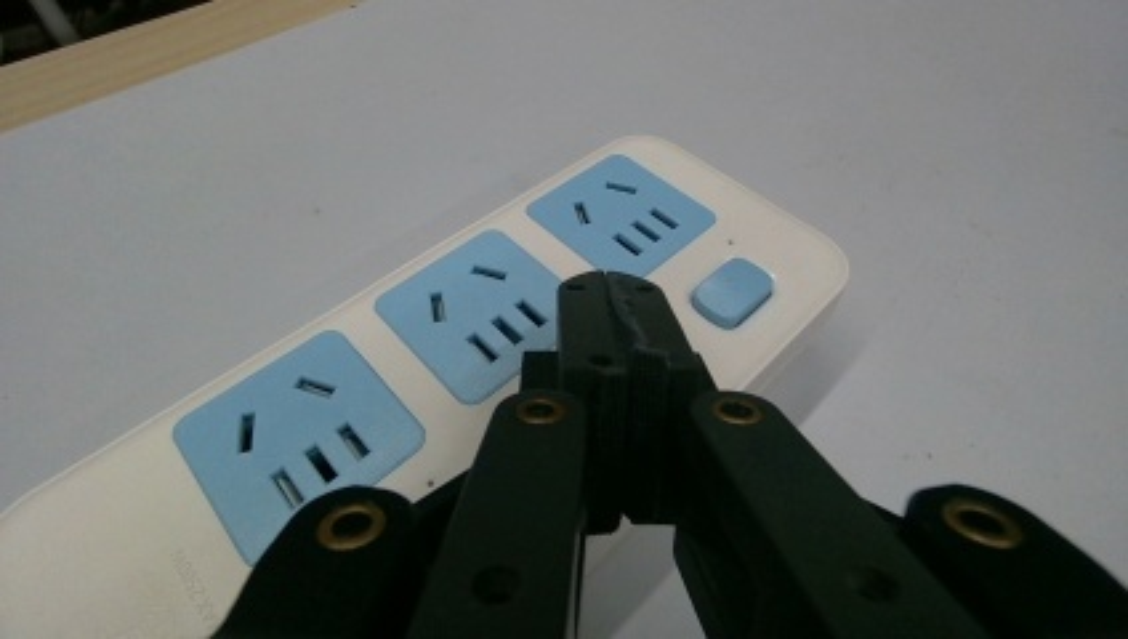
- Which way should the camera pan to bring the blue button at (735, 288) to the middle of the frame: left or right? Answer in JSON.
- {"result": "right"}
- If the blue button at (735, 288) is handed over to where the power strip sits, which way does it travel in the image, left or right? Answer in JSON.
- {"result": "left"}
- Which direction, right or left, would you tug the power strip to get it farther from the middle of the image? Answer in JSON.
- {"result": "left"}
